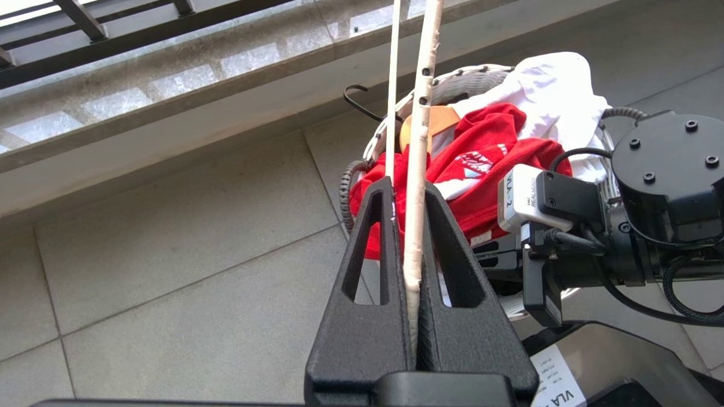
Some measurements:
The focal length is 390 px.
What distance separates the spot at pixel (581, 78) from the camera?
0.594 m.
Distance of the spot at pixel (310, 30) from camera < 2 m? Reply YES or NO.
YES.
Quick check: how far is the spot at pixel (27, 11) from the spot at pixel (361, 55)?
0.497 m.
